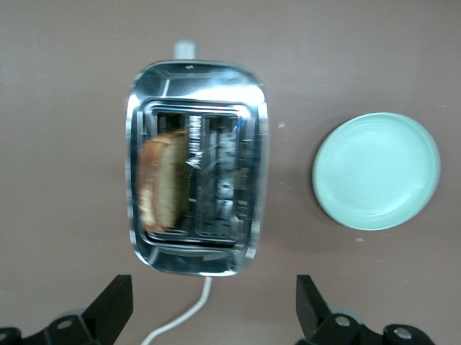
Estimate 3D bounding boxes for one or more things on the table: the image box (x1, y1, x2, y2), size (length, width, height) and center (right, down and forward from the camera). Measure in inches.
1. mint green plate: [313, 113, 440, 230], [7.9, 7.6, 0.9], [9.5, 0.0, 18.4] in

